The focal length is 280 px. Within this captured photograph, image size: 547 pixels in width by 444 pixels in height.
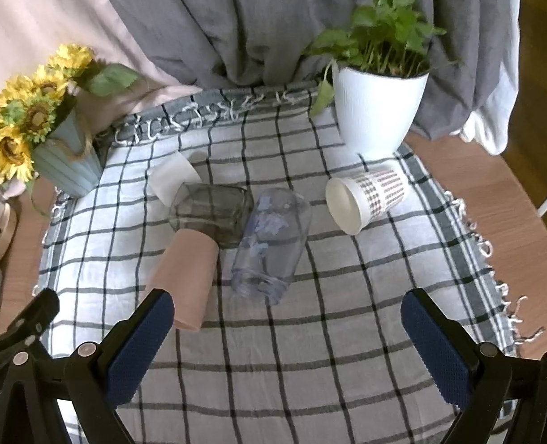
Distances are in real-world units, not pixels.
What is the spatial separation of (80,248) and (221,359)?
30.9 centimetres

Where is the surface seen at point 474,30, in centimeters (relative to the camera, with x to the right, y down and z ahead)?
(27.6, -26.4, 23.4)

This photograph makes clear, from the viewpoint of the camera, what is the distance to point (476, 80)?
314 millimetres

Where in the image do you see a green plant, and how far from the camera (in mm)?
(377, 110), 329 mm

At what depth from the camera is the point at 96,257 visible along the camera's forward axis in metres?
0.373

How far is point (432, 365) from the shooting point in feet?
0.244

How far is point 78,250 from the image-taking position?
38.4cm

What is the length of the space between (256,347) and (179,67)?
52.2cm

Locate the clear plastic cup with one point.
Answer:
[272, 246]

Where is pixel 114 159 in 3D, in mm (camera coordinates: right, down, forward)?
(-336, -127, 499)

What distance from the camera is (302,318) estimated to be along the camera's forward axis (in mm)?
298

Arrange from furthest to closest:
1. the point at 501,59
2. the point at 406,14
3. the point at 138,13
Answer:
the point at 138,13, the point at 501,59, the point at 406,14

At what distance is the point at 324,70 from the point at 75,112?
47.3 cm

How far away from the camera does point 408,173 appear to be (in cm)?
38.6

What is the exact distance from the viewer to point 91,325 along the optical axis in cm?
31.3

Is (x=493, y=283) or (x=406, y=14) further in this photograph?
(x=493, y=283)

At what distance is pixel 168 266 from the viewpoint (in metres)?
0.283

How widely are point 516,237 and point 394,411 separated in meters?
0.316

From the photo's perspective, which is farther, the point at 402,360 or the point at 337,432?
the point at 402,360
